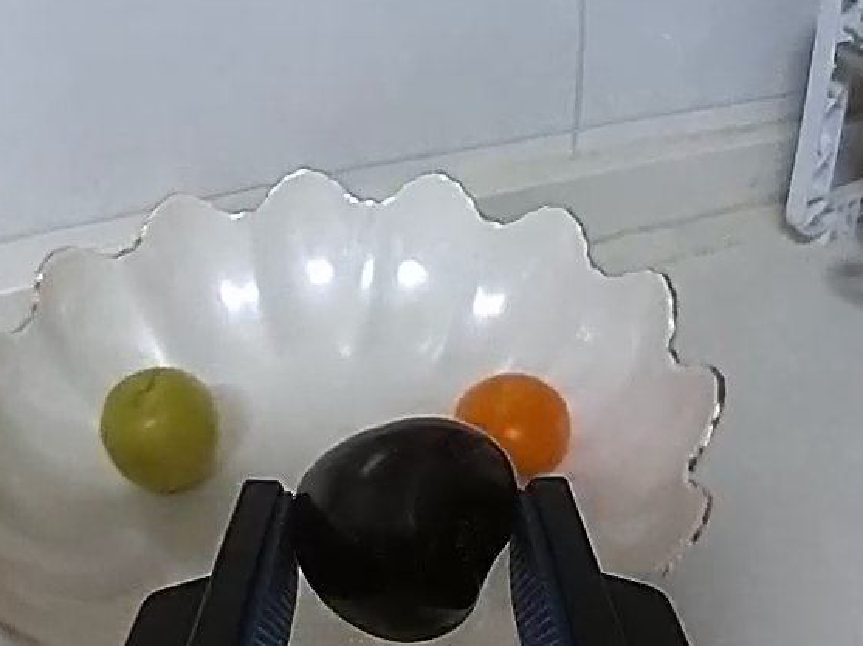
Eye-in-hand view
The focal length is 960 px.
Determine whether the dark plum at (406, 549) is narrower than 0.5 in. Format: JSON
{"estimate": false}
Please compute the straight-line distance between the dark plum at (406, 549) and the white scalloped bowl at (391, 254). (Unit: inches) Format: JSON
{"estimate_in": 13.1}
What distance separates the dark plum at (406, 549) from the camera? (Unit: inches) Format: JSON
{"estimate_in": 4.3}
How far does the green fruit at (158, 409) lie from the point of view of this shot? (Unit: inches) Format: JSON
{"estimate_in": 13.8}
